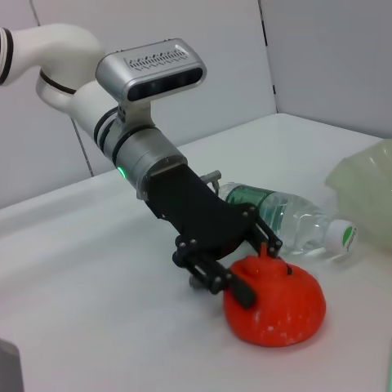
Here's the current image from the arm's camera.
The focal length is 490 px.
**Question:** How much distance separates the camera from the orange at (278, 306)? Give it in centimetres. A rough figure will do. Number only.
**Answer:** 39

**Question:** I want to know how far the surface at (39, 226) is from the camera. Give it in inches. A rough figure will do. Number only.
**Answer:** 30

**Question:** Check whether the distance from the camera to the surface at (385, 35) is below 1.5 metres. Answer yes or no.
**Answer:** yes

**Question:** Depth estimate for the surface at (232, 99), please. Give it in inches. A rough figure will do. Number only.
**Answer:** 39

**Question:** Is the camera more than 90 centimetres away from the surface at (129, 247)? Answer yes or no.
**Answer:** no

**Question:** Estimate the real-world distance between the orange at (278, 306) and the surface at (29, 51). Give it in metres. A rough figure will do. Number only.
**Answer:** 0.36

